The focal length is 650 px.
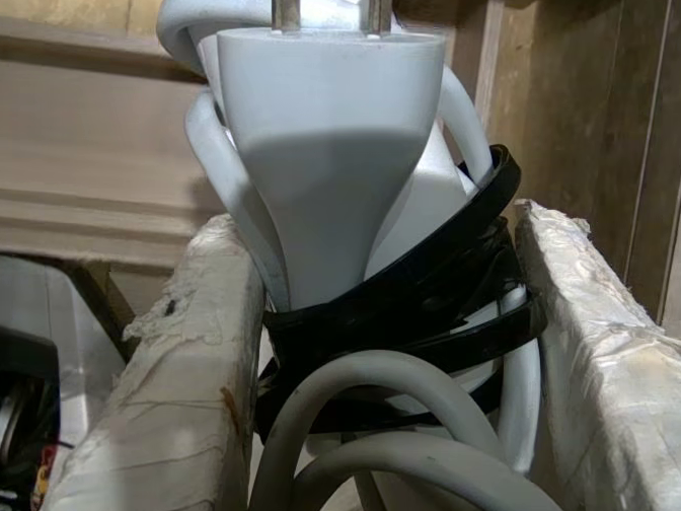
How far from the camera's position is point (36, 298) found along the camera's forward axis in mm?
808

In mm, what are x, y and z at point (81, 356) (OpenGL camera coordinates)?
(-329, -128, -828)

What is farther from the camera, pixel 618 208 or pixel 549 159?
pixel 549 159

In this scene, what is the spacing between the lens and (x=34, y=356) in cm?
82.1

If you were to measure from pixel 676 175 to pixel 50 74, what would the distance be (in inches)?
26.41

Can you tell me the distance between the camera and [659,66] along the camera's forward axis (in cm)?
56.8

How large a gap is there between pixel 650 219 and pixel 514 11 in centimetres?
48.4

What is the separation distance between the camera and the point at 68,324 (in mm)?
819

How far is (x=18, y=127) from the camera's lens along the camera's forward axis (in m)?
0.768

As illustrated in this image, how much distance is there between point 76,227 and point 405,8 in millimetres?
458

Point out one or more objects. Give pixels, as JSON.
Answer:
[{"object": "plug", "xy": [330, 151]}]

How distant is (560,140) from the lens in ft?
2.447

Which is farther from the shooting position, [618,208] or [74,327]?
[74,327]

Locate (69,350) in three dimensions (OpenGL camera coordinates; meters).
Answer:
(-0.343, -0.120, -0.824)

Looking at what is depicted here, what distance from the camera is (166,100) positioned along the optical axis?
782mm

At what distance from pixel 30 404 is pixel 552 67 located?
805 mm

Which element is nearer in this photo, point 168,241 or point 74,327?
point 168,241

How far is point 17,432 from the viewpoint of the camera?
2.938 feet
